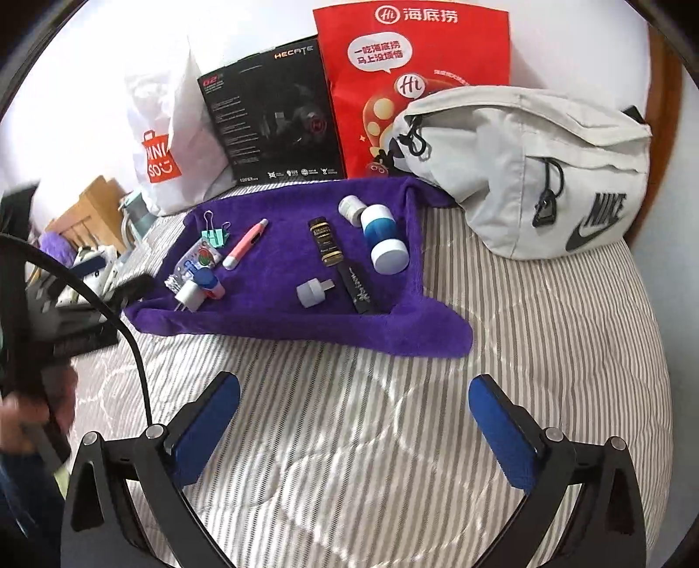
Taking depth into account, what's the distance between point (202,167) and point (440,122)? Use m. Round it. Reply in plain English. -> roughly 0.39 m
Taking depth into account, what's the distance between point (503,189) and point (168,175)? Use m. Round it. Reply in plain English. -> roughly 0.50 m
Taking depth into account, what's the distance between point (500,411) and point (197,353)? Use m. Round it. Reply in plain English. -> roughly 0.29 m
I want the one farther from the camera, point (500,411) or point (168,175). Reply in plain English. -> Point (168,175) sits farther back.
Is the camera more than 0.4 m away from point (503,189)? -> Nope
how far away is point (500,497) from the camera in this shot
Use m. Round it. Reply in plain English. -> It's 0.14 m away.
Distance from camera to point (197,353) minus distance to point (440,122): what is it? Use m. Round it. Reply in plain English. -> Roughly 0.04 m.
